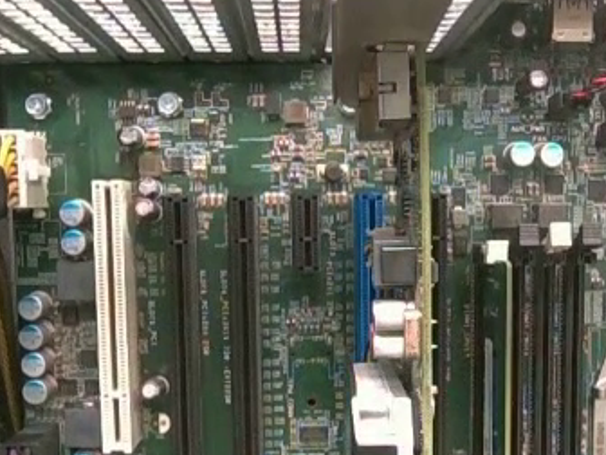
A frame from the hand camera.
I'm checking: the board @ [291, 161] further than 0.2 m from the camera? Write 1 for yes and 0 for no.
1

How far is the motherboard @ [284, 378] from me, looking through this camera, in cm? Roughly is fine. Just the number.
24

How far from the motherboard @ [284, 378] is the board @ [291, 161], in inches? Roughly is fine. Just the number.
3

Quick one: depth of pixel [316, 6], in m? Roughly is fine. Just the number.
0.18

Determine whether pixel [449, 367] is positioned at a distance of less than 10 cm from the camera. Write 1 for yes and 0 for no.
0

